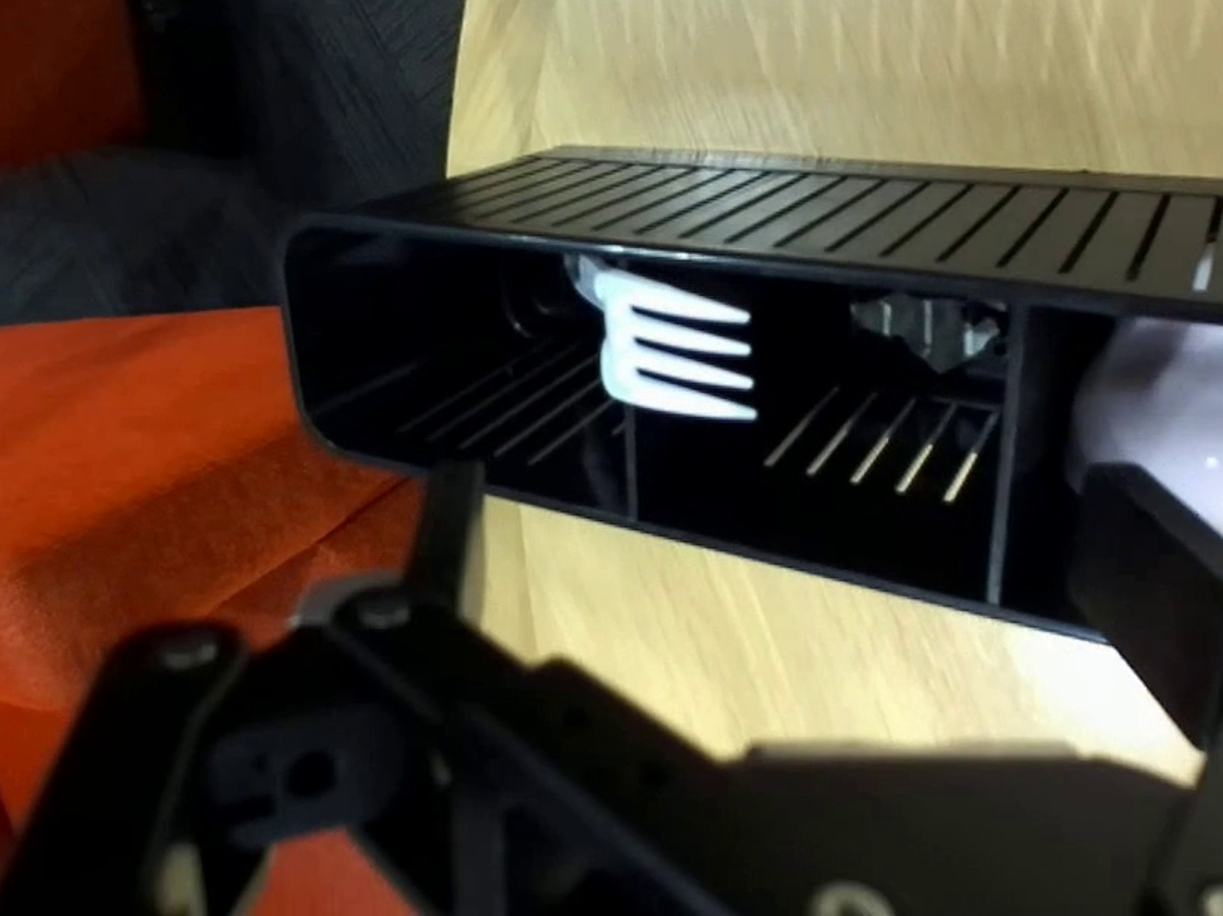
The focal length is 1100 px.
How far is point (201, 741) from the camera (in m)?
0.10
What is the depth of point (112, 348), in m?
0.96
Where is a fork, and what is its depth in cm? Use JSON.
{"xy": [636, 345], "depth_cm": 20.1}
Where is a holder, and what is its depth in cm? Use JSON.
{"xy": [920, 232], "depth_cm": 20.2}
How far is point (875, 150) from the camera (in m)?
0.28
